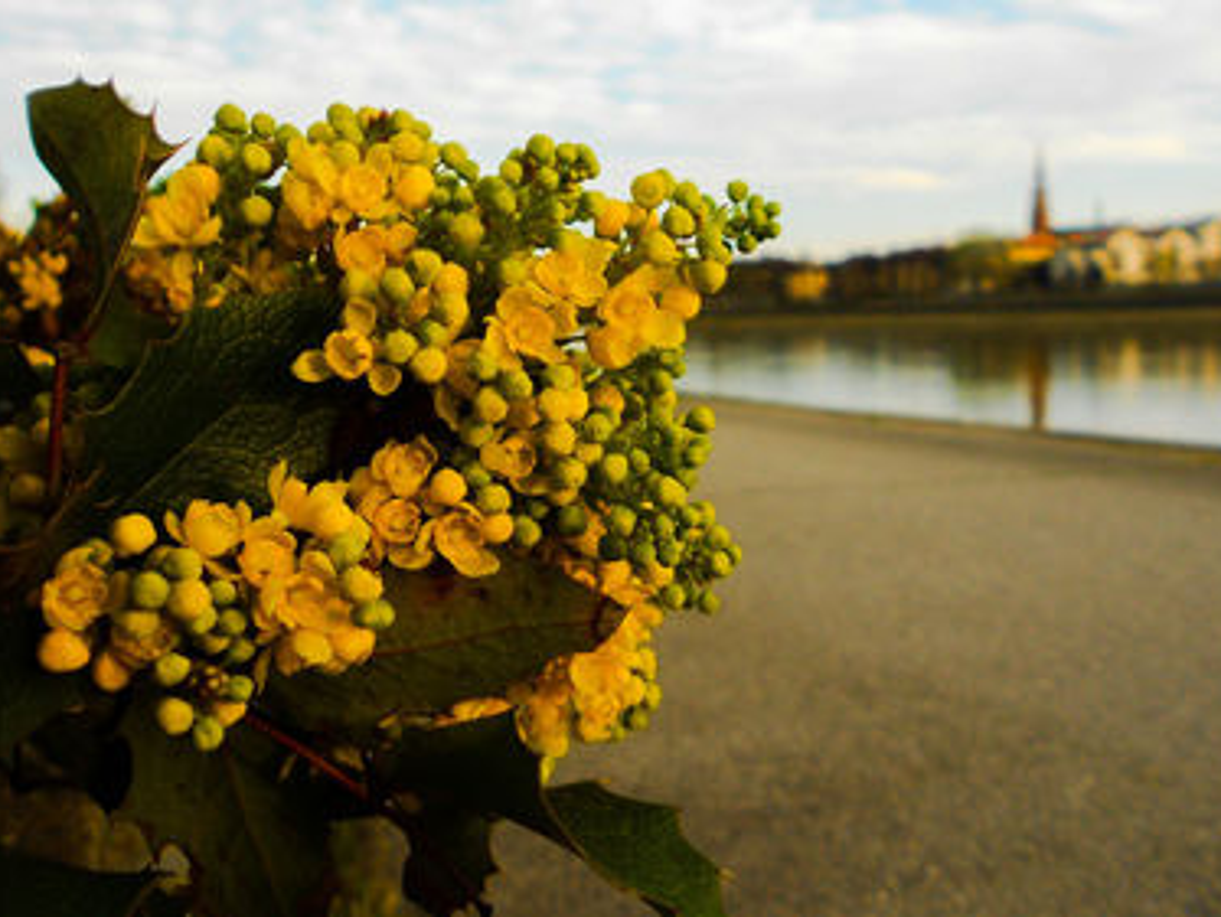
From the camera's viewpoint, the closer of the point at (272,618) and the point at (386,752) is the point at (272,618).
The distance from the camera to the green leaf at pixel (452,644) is 0.229 m.
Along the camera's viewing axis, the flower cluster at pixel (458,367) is 0.219 m out.
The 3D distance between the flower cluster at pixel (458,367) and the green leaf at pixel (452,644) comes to 0.042 m.
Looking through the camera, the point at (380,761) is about 0.250 m away.
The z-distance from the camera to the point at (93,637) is 0.203 m.
